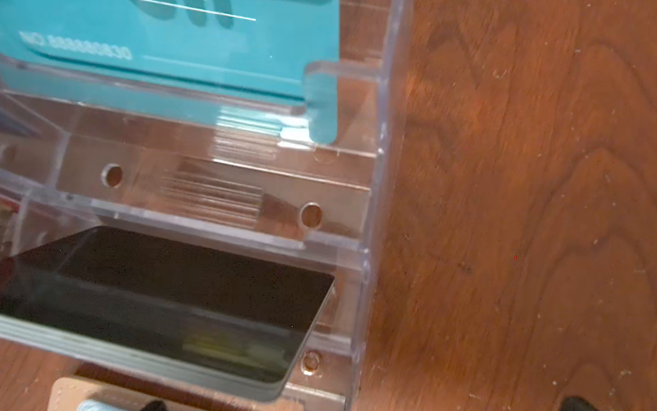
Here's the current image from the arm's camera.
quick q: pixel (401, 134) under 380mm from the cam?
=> yes
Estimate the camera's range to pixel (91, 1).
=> 83mm
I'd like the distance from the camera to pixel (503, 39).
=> 153mm
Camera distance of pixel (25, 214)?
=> 120mm
